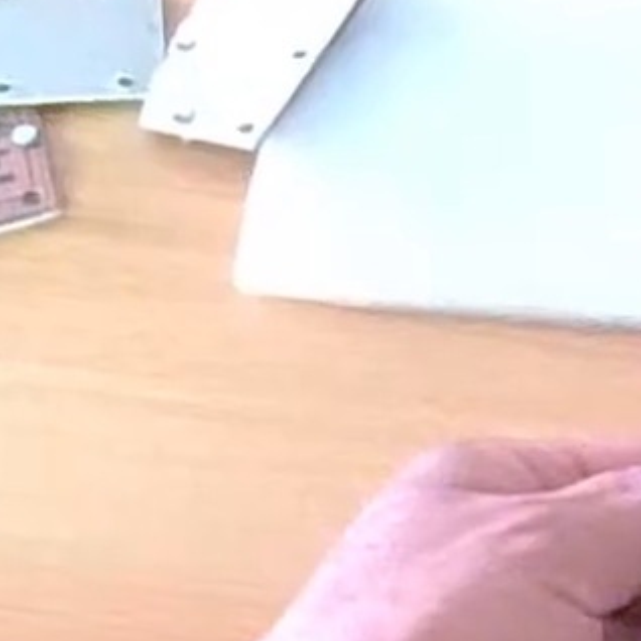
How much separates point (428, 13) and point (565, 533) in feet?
0.732

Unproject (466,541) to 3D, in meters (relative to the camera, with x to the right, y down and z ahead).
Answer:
(0.024, 0.037, 0.229)

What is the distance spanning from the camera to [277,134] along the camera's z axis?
396 mm

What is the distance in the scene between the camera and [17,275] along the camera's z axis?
38.6cm

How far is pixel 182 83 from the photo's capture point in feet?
1.372

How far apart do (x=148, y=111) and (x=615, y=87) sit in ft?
0.449

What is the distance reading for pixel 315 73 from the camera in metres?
0.405

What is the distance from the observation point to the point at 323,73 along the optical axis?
40.5 cm

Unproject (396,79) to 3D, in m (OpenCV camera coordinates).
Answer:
(0.022, -0.070, 0.405)

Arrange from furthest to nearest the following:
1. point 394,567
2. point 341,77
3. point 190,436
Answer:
point 341,77
point 190,436
point 394,567

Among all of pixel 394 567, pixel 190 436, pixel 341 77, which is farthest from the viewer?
pixel 341 77

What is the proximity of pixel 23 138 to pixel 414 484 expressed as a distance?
0.703ft

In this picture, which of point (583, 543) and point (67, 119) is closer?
point (583, 543)

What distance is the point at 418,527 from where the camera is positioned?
0.769 feet

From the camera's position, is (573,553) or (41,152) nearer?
(573,553)

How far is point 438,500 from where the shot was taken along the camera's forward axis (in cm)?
24.1

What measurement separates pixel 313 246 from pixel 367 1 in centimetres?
8.5

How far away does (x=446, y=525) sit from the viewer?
23.4 cm

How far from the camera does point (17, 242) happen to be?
1.289 feet

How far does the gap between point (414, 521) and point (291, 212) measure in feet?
0.533

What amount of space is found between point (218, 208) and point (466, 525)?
0.611ft

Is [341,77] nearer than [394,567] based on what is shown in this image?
No

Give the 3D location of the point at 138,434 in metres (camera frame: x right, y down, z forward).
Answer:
(-0.047, 0.030, 0.360)
